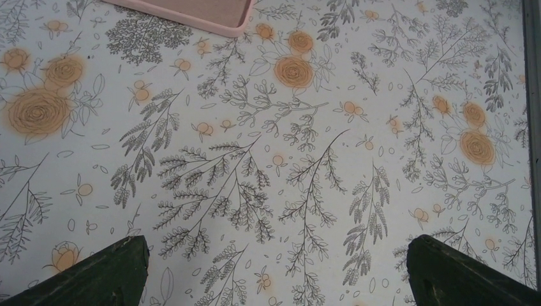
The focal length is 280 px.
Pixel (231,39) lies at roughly 27.7cm from the camera.
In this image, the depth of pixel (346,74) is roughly 28.6cm.
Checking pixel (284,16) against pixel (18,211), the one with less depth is pixel (18,211).
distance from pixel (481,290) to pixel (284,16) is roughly 30.0cm
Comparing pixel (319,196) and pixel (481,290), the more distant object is pixel (319,196).
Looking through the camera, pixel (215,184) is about 22.1cm away.
